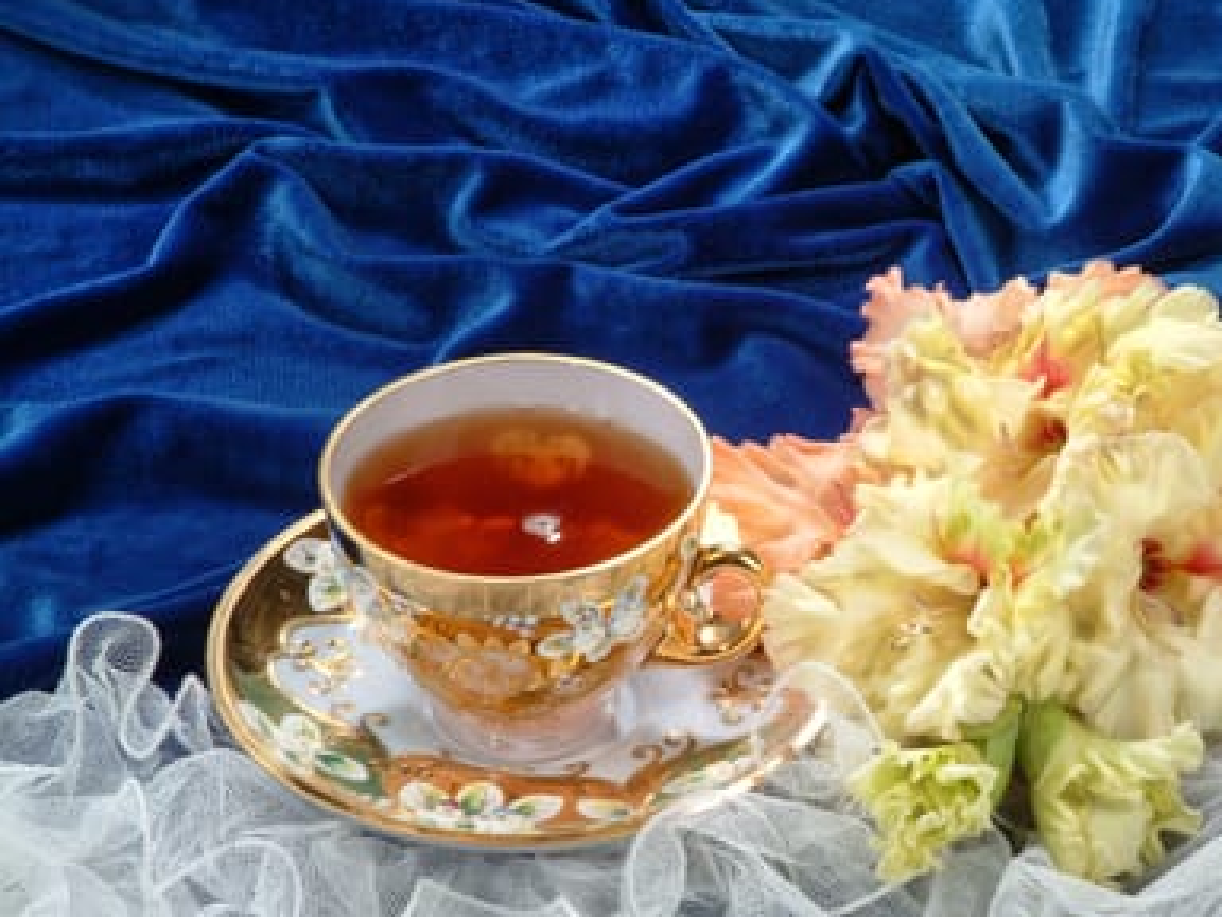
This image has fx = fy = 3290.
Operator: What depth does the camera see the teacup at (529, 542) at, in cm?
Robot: Around 77.0 cm.
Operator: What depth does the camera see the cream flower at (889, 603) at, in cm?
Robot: Around 74.3 cm.
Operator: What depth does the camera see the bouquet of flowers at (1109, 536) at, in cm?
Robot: Around 71.9 cm.
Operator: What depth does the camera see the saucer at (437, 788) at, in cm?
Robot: Around 76.1 cm.
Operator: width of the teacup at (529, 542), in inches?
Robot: Around 3.5 in.
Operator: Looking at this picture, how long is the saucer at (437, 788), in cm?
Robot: Around 14.0 cm.
